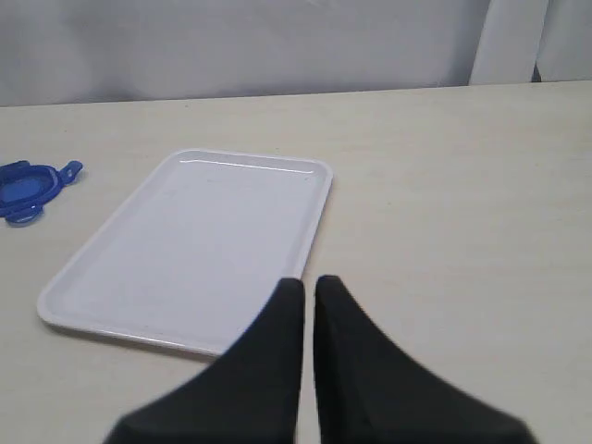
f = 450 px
Behind the tray at pixel x=203, y=240, at a greater camera distance, sits the surface at x=317, y=23, by 0.244 m.
As far as I can tell, the surface at x=274, y=13 is 0.651 m from the camera.
The estimated depth of the surface at x=552, y=406 from the camera is 0.282 m.
The surface at x=266, y=238 sits 0.418 m from the camera.
